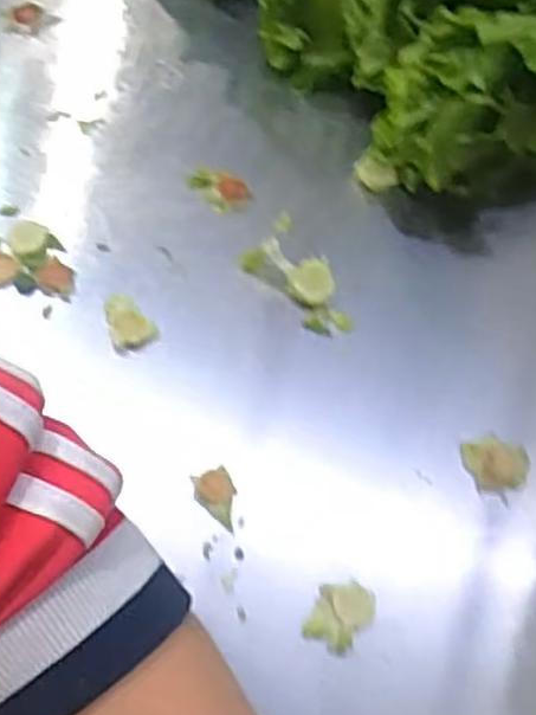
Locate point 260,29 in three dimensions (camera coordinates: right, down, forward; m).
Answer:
(-0.006, -0.224, 0.605)

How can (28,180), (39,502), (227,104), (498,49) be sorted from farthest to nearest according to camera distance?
(227,104), (28,180), (498,49), (39,502)

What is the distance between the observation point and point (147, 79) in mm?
613

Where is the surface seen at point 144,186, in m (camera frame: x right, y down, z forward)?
(-0.080, -0.110, 0.563)

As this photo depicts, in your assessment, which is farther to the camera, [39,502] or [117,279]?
[117,279]

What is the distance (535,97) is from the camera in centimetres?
51.6

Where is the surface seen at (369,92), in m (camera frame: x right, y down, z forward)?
(0.067, -0.177, 0.598)

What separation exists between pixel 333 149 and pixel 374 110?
38mm

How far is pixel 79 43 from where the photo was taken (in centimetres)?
61.3

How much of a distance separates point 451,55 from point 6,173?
280mm

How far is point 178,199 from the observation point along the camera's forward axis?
1.840 feet

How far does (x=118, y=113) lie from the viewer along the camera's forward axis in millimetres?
595

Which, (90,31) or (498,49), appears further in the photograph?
(90,31)

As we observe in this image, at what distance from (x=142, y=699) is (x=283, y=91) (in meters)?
0.477

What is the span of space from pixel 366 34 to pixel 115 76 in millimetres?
172

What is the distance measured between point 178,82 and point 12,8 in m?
0.128

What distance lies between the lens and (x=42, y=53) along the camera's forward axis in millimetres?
607

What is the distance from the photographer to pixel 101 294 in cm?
51.8

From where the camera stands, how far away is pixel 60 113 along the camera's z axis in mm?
584

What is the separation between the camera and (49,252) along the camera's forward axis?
52.7 cm

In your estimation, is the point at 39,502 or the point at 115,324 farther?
the point at 115,324

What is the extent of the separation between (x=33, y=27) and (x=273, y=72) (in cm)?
17.3

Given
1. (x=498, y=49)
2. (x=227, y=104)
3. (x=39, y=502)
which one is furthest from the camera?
(x=227, y=104)
